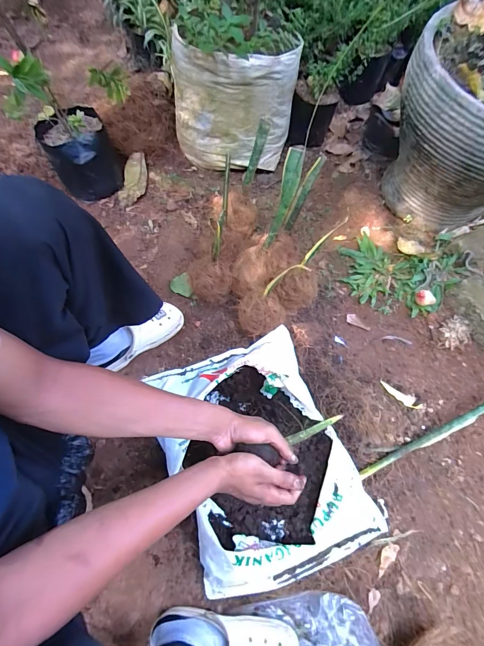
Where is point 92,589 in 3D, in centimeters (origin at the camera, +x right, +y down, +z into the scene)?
(-14.7, 26.1, 31.6)

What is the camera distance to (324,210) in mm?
957

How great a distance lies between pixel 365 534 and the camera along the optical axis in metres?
0.622

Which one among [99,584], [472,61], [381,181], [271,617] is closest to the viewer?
[99,584]

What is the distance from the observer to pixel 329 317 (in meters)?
0.834

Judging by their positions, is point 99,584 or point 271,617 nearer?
point 99,584

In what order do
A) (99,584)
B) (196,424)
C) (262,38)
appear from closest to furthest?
(99,584) → (196,424) → (262,38)

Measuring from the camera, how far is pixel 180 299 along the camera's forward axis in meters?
0.812

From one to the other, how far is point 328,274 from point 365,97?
70.4 centimetres

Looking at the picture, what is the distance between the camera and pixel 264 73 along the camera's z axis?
29.00 inches

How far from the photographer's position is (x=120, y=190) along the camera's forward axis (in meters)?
0.885

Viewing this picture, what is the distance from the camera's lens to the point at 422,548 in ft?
2.068

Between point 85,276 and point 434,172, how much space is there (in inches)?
29.69

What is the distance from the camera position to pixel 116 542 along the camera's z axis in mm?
344

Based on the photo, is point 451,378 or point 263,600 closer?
point 263,600

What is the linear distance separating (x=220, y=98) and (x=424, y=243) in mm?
632

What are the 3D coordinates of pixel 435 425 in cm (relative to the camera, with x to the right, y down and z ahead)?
(42.0, 22.5, 73.4)

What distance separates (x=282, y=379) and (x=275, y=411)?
73mm

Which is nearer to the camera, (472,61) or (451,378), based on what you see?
(472,61)

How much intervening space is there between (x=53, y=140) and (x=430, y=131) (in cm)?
84.2

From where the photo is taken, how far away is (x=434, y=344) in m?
0.802

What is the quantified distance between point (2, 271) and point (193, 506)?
1.095ft

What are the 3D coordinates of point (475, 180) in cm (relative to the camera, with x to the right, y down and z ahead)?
(48.2, -29.3, 71.3)
